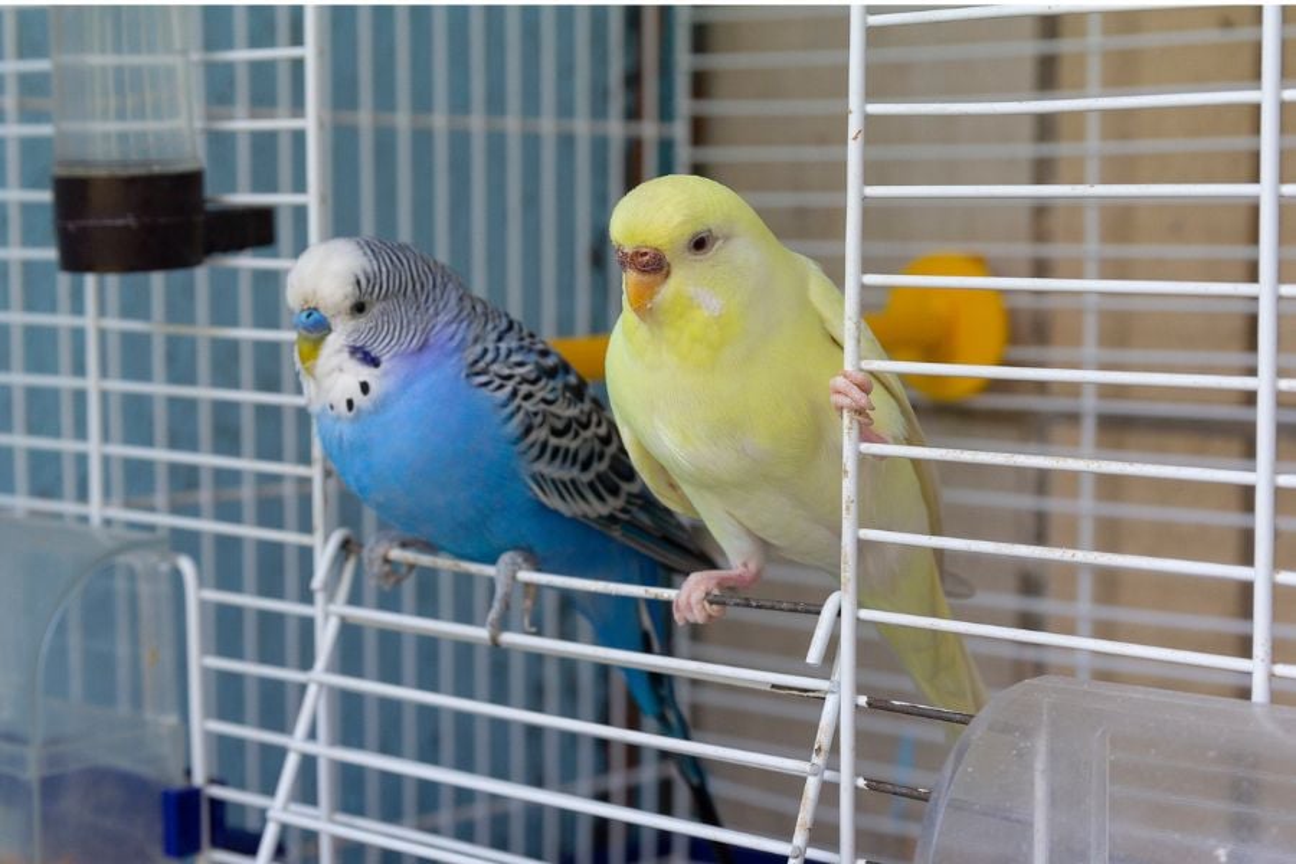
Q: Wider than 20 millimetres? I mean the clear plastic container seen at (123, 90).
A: yes
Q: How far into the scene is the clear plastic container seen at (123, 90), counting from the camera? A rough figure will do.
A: 0.50 metres
